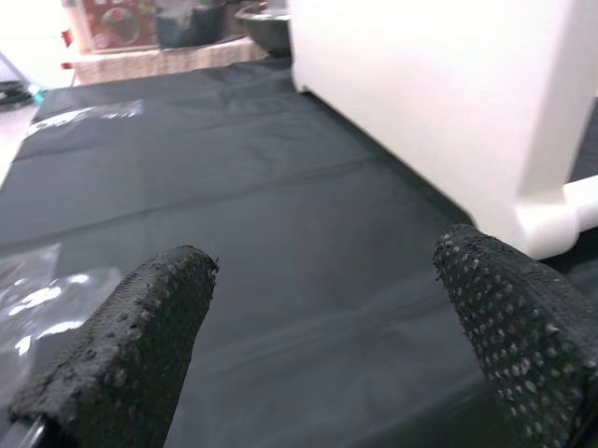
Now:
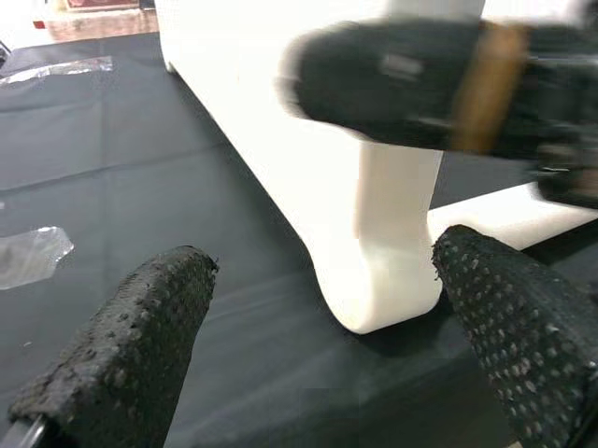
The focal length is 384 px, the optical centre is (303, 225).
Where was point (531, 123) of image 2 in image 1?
moved
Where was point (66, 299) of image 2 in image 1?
hidden
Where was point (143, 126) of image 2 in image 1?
[178, 168]
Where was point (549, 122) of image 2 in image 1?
out of view
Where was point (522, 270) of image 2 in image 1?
on the gripper
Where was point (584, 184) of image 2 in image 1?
out of view
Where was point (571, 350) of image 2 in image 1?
on the gripper
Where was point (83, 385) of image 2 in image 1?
on the gripper
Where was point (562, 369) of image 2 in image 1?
on the gripper
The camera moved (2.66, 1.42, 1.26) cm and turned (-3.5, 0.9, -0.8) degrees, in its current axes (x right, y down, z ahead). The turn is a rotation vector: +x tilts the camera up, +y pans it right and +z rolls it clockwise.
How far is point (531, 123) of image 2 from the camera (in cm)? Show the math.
In image 1: it moved, so can't triangulate
Estimated depth ≈ 6.8 cm
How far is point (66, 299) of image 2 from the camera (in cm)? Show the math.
In image 1: hidden, so can't triangulate
Estimated depth ≈ 22.4 cm
